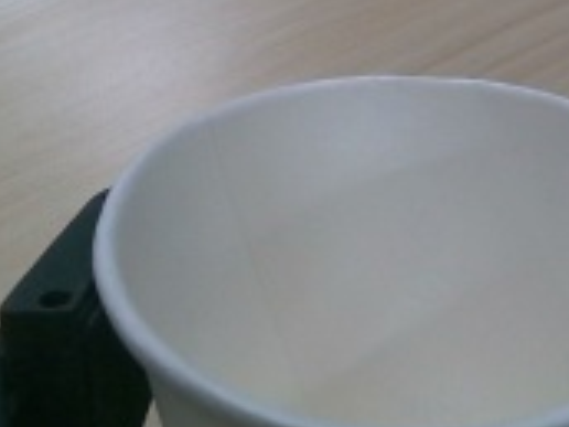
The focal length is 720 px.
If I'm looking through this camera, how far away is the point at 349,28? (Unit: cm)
approximately 25.7 cm

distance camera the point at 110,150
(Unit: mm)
approximately 213 mm

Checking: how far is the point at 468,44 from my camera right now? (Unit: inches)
approximately 9.8 in

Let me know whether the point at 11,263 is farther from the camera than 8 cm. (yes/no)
yes

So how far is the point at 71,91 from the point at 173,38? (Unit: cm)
approximately 4.3 cm

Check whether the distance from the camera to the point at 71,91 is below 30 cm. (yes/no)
yes

